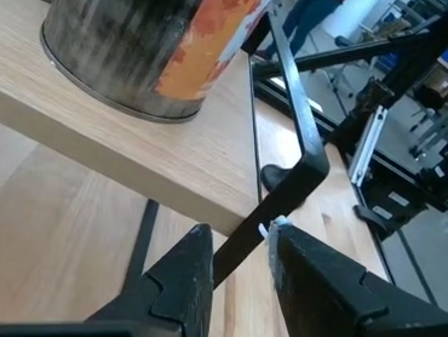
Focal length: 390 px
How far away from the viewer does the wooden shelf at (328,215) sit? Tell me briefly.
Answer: The wooden shelf at (328,215) sits about 51.7 cm away.
